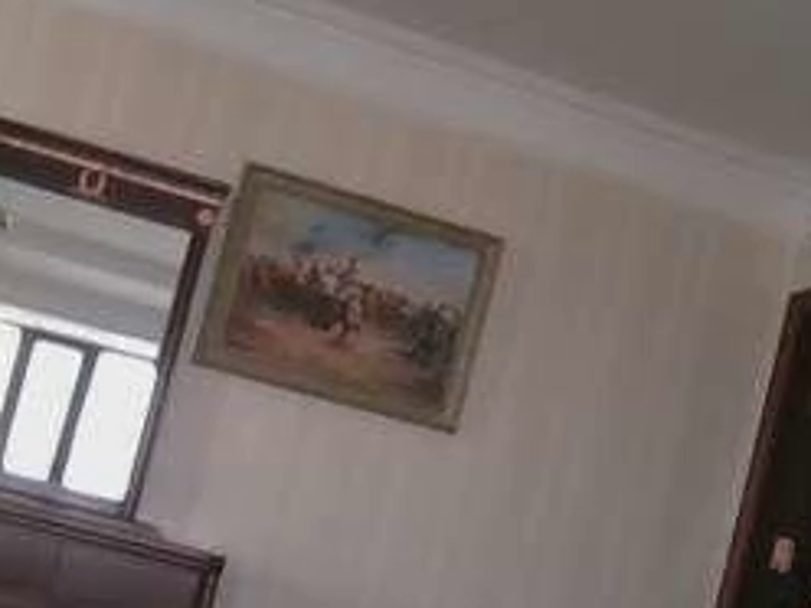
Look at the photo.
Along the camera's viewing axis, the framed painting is 383 cm out.
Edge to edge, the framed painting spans 81 cm.
